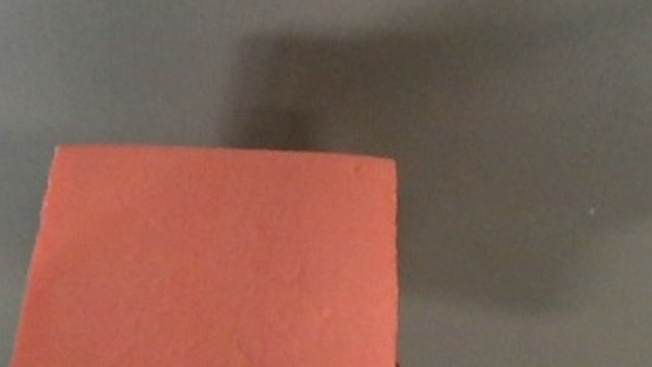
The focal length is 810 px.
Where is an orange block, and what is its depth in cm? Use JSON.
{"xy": [211, 317], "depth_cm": 13.1}
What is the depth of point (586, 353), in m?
0.22
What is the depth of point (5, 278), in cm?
25.1
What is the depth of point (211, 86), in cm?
19.9
